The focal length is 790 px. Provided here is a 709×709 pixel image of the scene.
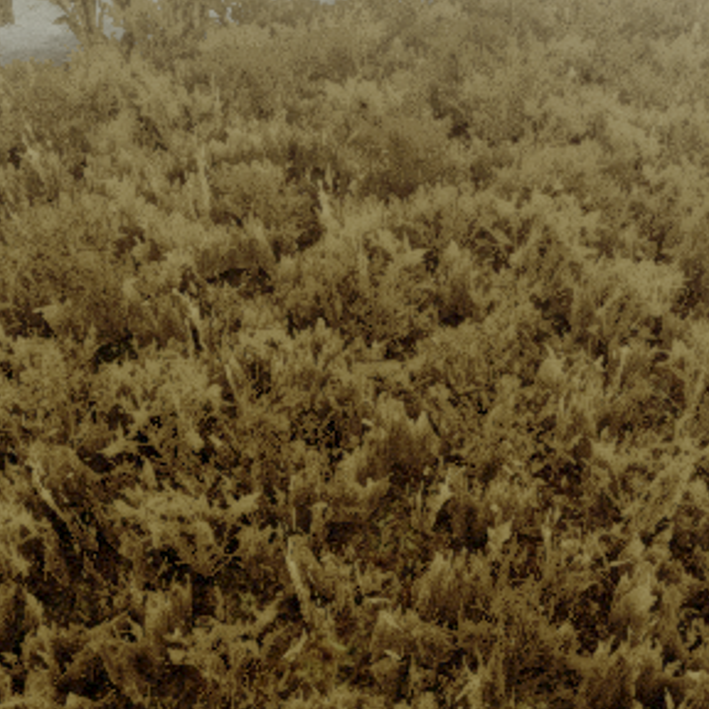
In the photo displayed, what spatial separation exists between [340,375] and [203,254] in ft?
4.80

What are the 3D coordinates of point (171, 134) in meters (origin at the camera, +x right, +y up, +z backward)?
(-1.38, 1.69, -5.96)

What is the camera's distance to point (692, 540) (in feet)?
11.1

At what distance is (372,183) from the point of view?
550 centimetres

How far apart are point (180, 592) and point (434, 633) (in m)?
0.93

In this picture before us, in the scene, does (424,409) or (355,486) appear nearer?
(355,486)

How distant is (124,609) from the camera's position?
10.5 feet

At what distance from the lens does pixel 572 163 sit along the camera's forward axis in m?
4.84

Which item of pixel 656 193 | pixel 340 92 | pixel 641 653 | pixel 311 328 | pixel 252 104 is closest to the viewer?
pixel 641 653

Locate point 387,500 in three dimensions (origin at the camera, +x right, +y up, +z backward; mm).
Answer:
(160, -653, -3628)

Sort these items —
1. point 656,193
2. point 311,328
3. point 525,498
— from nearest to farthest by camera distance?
1. point 525,498
2. point 311,328
3. point 656,193

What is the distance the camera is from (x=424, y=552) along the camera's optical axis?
11.2 ft

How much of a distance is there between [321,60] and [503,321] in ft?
10.3

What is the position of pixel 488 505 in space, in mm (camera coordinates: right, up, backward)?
(571, -624, -3330)

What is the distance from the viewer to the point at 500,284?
14.8 ft

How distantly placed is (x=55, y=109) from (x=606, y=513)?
4.63 meters

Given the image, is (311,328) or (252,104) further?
(252,104)

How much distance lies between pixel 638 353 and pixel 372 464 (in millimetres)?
1551

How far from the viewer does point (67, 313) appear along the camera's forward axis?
162 inches

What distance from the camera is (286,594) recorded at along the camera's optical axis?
10.7ft

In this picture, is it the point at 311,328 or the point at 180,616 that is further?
the point at 311,328

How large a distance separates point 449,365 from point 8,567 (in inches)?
84.6

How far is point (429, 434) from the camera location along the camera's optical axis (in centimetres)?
359
